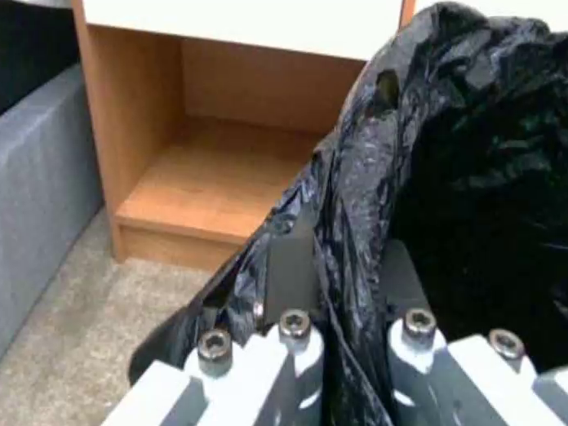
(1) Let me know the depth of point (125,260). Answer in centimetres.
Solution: approximately 63.4 centimetres
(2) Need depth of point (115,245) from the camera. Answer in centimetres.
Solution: approximately 62.3 centimetres
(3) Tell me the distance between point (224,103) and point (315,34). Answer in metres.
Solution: approximately 0.420 metres
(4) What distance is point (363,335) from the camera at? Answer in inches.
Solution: approximately 3.9 inches
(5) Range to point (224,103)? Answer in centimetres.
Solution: approximately 83.7 centimetres
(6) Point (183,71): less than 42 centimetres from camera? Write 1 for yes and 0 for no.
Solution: 0
